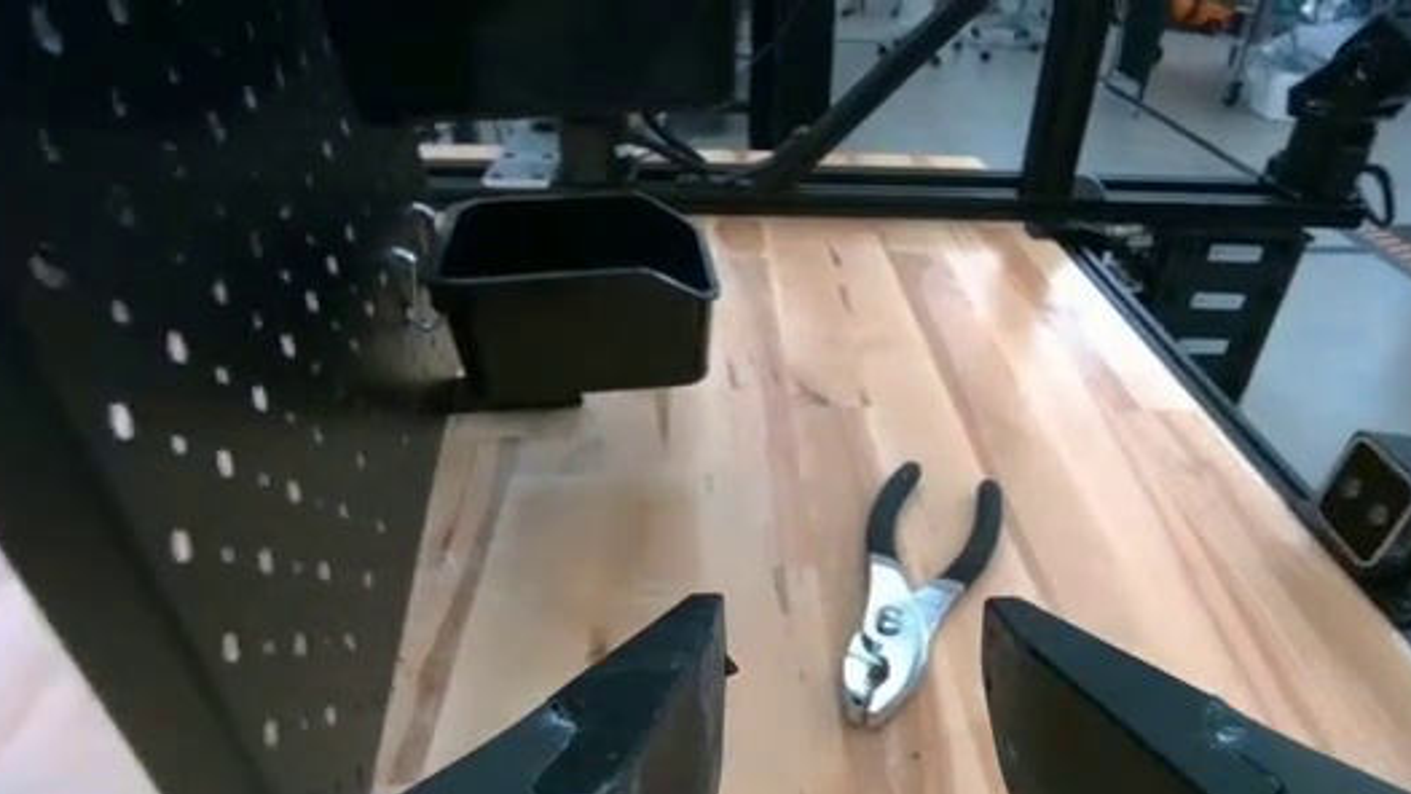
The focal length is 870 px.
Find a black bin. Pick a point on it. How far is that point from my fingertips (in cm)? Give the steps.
Where the fingertips would meet: at (866, 644), depth ≈ 11.0 cm
Black bin: at (572, 282), depth ≈ 31.8 cm
Forward = object depth - fingertip depth = 31.8 - 11.0 = 20.8 cm
Right of the fingertips ≈ -8.8 cm
Down from the fingertips ≈ -9.6 cm
Distance = sqrt(forward^2 + right^2 + down^2) = sqrt(20.8^2 + (-8.8)^2 + (-9.6)^2) = 24.5 cm
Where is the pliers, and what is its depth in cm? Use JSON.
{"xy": [889, 655], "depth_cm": 30.3}
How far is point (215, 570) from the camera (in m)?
0.157
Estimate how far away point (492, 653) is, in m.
0.306
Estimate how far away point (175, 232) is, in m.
0.153
